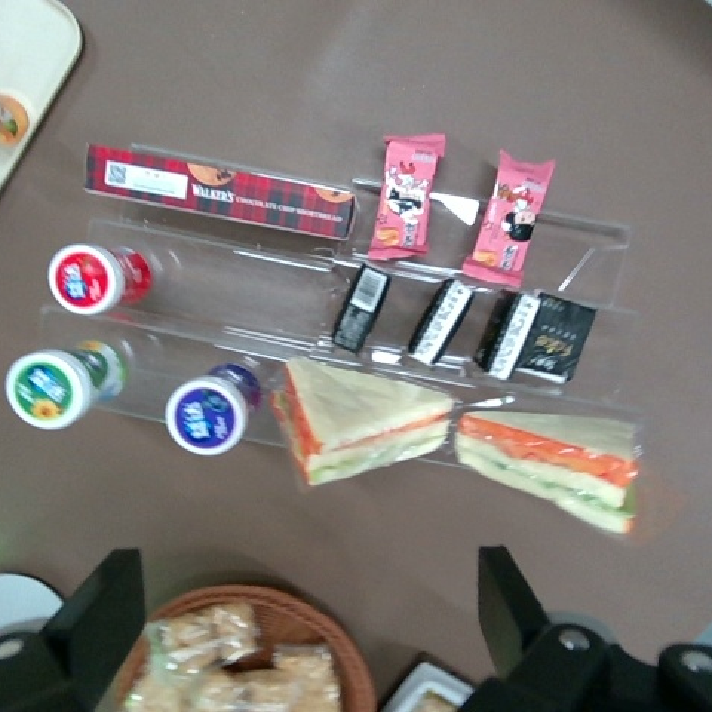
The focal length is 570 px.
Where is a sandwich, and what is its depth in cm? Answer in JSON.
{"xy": [350, 422], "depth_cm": 39.5}
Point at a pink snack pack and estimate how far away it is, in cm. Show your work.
Location: (499, 255)
Opposite edges: (490, 282), (523, 164)
Size in pixels = sqrt((523 - 490)^2 + (282 - 164)^2) = 123 px
Physical size ≈ 11.4 cm
Distance from the camera = focal length * physical size / size in pixels = 570 * 11.4 / 123 = 52.8 cm
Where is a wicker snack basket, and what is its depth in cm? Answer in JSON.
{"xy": [288, 619], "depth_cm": 64.7}
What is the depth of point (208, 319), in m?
0.610
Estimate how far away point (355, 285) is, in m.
0.479
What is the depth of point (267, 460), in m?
0.648
